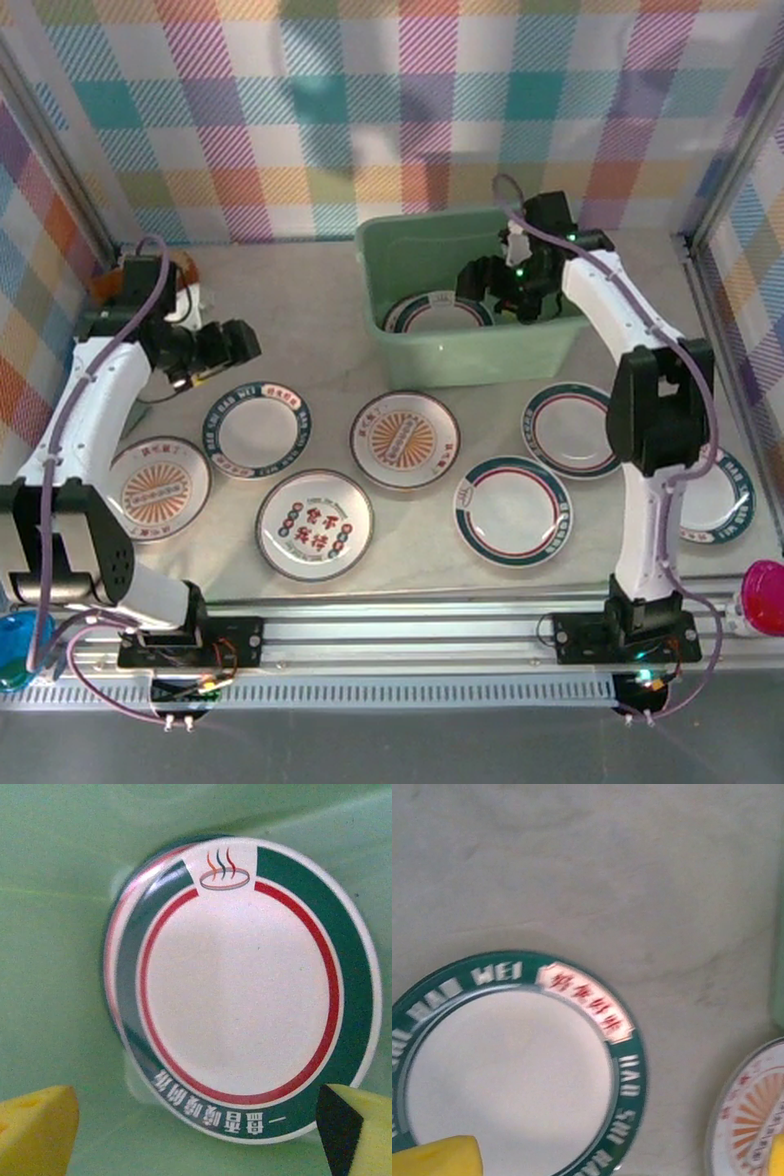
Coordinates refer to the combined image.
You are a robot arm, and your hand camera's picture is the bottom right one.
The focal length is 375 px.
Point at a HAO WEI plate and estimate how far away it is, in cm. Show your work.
Position in the image: (508, 1084)
Edge pixels: (392, 1006), (619, 1164)
Size in the image = √((619 - 392)² + (1164 - 1006)²) = 277 px
True size ≈ 18.0 cm
Depth = focal length · true size / size in the image = 375 · 18.0 / 277 = 24.4 cm
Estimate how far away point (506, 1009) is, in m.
0.245
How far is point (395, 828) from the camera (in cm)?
21.3
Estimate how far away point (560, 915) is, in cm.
25.6
